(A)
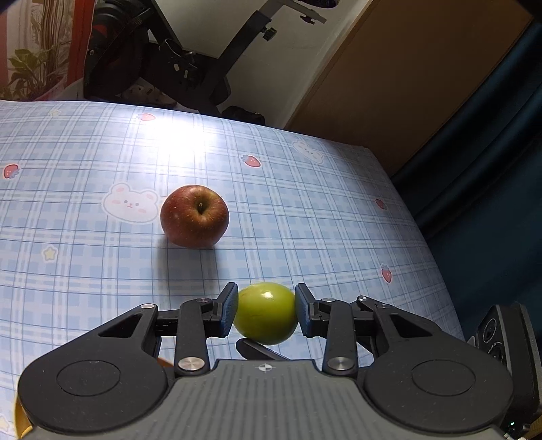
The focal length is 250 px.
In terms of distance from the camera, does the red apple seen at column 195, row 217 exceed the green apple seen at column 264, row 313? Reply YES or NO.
YES
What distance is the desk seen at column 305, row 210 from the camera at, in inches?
14.2 inches from the camera.
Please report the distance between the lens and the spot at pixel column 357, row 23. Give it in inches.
The camera is 14.4 inches from the spot at pixel column 357, row 23.
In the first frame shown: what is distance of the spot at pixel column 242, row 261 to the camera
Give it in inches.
That's 10.8 inches.
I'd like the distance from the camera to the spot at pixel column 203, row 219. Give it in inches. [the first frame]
Its depth is about 8.6 inches.
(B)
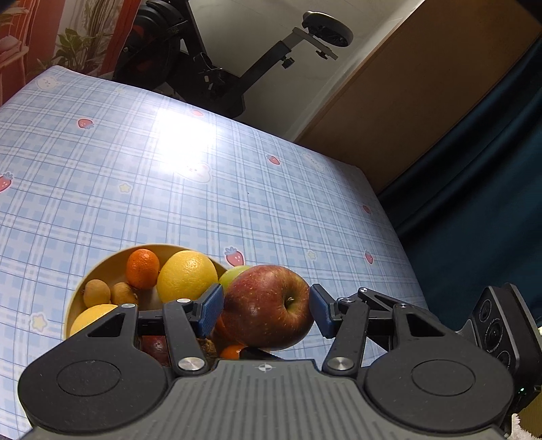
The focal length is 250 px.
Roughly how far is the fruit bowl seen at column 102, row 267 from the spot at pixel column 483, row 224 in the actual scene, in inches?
Around 29.1 inches.
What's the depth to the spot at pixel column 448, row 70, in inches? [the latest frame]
About 17.9 inches from the camera.
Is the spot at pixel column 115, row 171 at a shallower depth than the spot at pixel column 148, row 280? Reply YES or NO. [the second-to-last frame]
NO
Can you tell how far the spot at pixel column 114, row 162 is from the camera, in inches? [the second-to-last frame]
Depth: 10.5 inches.
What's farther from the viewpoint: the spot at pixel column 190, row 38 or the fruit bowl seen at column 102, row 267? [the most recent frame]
It's the spot at pixel column 190, row 38.
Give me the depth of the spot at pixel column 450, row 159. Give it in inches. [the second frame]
Its depth is about 23.1 inches.
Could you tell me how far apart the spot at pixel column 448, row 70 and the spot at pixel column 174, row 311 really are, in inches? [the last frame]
Best guess: 31.6 inches.
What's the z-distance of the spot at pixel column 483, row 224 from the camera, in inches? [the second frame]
Around 17.9 inches.
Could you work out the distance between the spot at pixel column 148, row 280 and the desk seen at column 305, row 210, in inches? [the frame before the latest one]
Just about 9.1 inches.
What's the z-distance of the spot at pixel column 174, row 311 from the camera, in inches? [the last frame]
Roughly 3.5 inches from the viewpoint.
